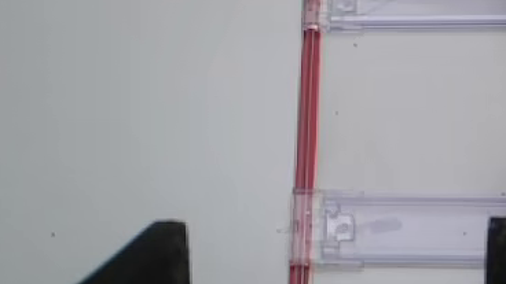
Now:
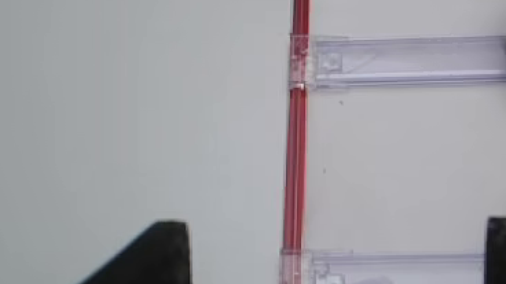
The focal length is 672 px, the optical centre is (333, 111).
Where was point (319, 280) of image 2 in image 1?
[330, 219]
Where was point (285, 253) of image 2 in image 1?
[297, 192]
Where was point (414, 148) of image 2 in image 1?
[427, 93]
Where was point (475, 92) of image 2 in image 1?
[490, 37]
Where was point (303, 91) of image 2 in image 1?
[316, 32]
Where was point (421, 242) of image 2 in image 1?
[431, 185]
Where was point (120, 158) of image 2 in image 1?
[134, 95]
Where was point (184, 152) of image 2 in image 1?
[198, 91]
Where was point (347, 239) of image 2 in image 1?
[358, 180]
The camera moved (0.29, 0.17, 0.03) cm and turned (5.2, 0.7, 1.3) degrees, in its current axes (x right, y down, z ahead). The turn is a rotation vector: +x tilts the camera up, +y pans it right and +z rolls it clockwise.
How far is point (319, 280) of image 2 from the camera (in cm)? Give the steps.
Same point in image 1: (330, 219)
Lens distortion: small
Corrected for the turn = (330, 219) rotated by (-5.2, -0.7, -1.3) degrees = (325, 283)
Shift in x = 325 − 319 = 6 px, too small to triangulate
Depth by eye ≈ 33.9 cm
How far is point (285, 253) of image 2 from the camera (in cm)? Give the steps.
Same point in image 1: (297, 192)
Lens distortion: small
Corrected for the turn = (297, 192) rotated by (-5.2, -0.7, -1.3) degrees = (291, 256)
Shift in x = 291 − 285 = 6 px, too small to triangulate
Depth by eye ≈ 34.7 cm
